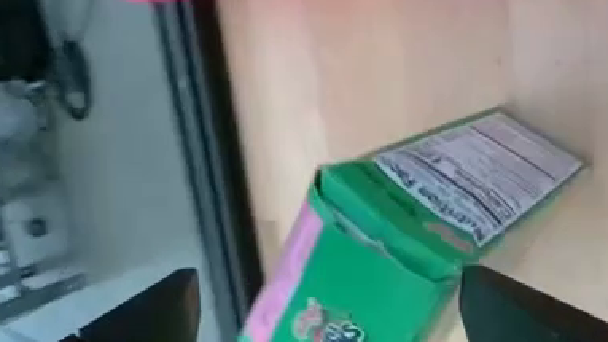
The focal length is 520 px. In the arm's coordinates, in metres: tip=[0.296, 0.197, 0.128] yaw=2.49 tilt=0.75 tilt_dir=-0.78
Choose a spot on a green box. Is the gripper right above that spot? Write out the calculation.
Green box: pixel (395, 277)
Spot straight below the gripper: (342, 276)
Gap right in the picture ~ 0.012 m
Gap up in the picture ~ 0.003 m
Picture right, in the arm's axes = (cos(yaw), sin(yaw)) = (cos(2.49), sin(2.49)) = (-0.795, 0.606)
Picture up, in the arm's axes = (-sin(yaw), cos(yaw)) = (-0.606, -0.795)
Move = gap right * picture right + gap up * picture up = 0.012 * (-0.795, 0.606) + 0.003 * (-0.606, -0.795) = (-0.011, 0.005) m
Target = tip + move = (0.296, 0.197) + (-0.011, 0.005) = (0.285, 0.202) m
Distance to move = sqrt((-0.011)**2 + 0.005**2) = 0.012 m
Lined up (within 0.02 m)? 0.012 < 0.02, so yes
